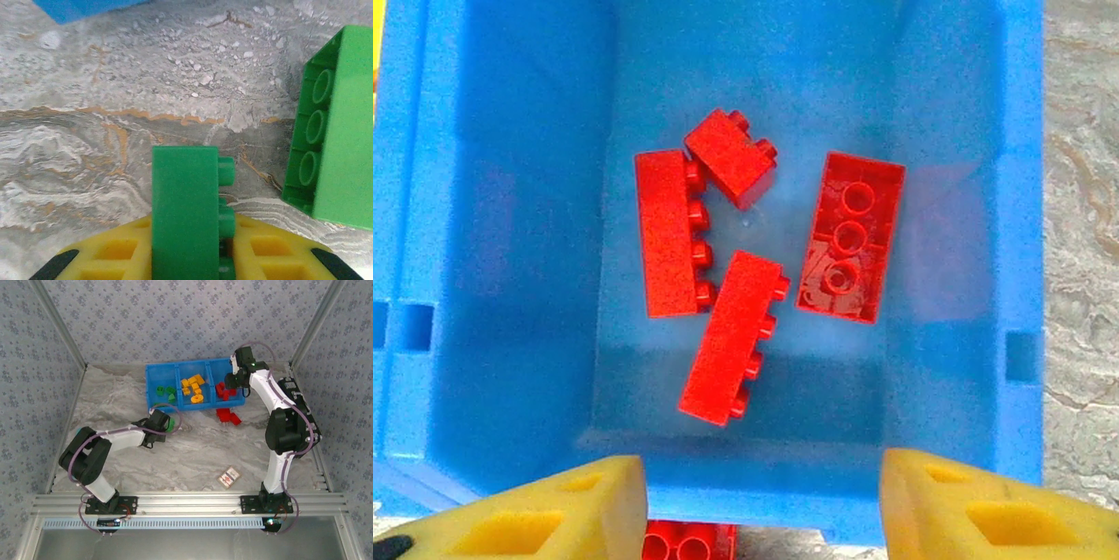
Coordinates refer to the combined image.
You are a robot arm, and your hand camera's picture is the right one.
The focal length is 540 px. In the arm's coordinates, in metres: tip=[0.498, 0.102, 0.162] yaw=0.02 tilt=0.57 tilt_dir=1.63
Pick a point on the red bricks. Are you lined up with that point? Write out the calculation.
Red bricks: at (680, 556)
Spot straight below the gripper: (770, 399)
Offset right in the picture ≈ -0.036 m
Offset up in the picture ≈ -0.058 m
Picture right, in the arm's axes = (cos(yaw), sin(yaw)) = (cos(0.02), sin(0.02)) = (1.000, 0.020)
Picture up, in the arm's axes = (-sin(yaw), cos(yaw)) = (-0.020, 1.000)
Move = offset right × picture right + offset up × picture up = -0.036 × (1.000, 0.020) + (-0.058) × (-0.020, 1.000) = (-0.035, -0.059) m
New position = tip + move = (0.498, 0.102) + (-0.035, -0.059) = (0.463, 0.043) m
Length of the move = √((-0.035)² + (-0.059)²) = 0.069 m
Lined up (within 0.02 m)? 0.069 ≥ 0.02, so no
